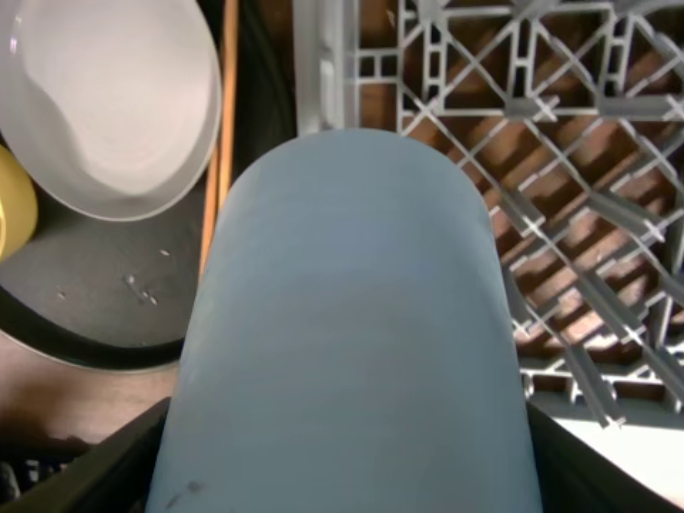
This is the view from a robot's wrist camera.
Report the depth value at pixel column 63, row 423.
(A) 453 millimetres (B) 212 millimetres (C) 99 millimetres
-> A
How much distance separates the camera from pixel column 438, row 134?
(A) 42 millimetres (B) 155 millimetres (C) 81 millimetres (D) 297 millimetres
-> D
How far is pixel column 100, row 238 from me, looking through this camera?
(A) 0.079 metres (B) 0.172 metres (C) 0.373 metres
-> C
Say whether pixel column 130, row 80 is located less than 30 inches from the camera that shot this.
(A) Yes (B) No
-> A
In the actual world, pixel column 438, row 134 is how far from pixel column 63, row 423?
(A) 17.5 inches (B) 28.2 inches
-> A
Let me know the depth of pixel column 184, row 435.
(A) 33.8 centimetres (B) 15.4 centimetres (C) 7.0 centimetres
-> C
